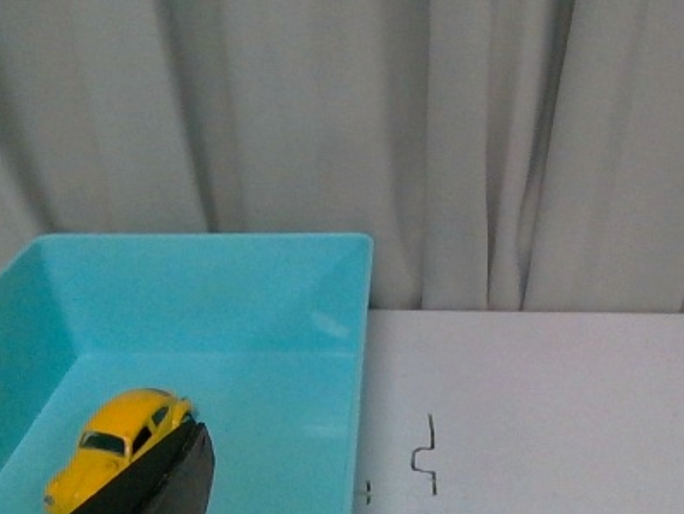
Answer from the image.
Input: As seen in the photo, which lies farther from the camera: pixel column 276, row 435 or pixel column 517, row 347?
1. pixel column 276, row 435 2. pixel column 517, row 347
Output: 2
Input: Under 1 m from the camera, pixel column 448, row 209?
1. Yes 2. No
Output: 1
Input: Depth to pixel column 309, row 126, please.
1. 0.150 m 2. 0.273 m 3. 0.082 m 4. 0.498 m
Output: 4
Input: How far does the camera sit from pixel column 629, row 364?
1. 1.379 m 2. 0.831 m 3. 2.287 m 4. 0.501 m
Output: 4
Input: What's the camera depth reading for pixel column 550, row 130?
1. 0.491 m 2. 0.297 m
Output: 1
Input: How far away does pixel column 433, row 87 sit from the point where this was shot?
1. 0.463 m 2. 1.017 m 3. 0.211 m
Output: 1
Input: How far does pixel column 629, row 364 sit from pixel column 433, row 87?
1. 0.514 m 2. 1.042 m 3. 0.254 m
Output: 3
